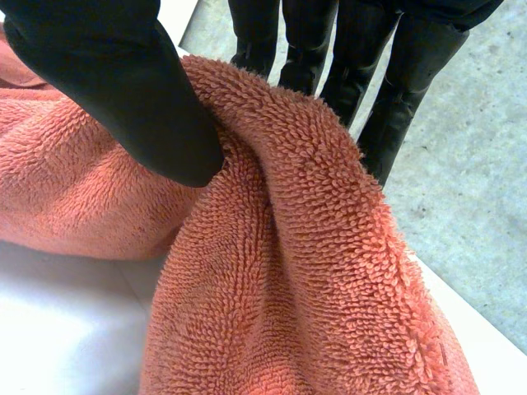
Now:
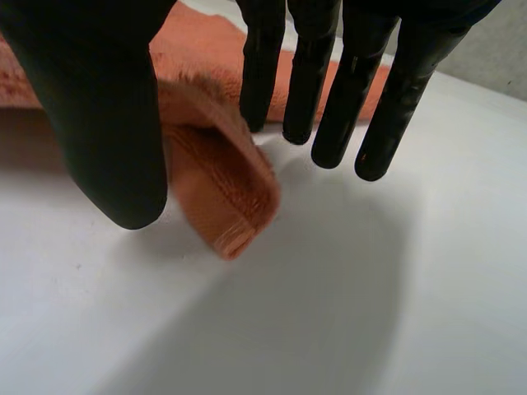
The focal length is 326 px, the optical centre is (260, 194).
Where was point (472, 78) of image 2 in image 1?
[456, 287]
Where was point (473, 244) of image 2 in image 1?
out of view
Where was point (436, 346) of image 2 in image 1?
out of view
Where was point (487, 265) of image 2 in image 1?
out of view
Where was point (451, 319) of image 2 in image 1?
out of view
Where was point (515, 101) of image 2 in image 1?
[486, 325]
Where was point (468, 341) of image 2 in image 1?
out of view
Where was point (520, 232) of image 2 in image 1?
out of view
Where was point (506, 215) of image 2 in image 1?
out of view
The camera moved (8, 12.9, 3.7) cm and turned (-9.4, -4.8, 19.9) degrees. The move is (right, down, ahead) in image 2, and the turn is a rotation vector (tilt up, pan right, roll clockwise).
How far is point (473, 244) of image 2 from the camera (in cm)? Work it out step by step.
In image 1: out of view, so can't triangulate
Estimated depth ≈ 23.8 cm
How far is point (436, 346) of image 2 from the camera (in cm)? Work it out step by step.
In image 1: out of view, so can't triangulate
Estimated depth ≈ 17.9 cm
